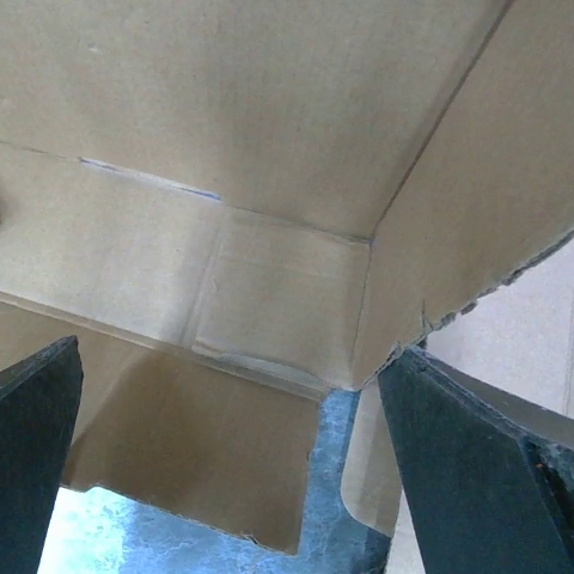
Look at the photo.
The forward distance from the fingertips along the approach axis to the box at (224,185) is 61 mm.
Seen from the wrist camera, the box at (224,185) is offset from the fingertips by 2 mm to the left.
